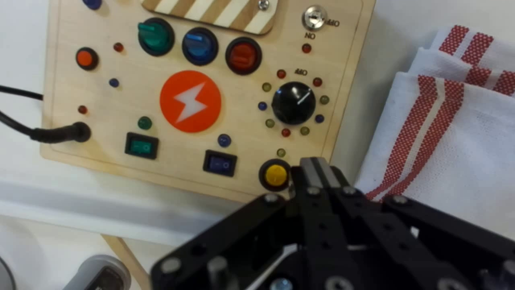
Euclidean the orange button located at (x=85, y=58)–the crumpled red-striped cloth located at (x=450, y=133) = 226 mm
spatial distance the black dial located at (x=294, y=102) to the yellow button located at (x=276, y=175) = 50 mm
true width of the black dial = 26 mm
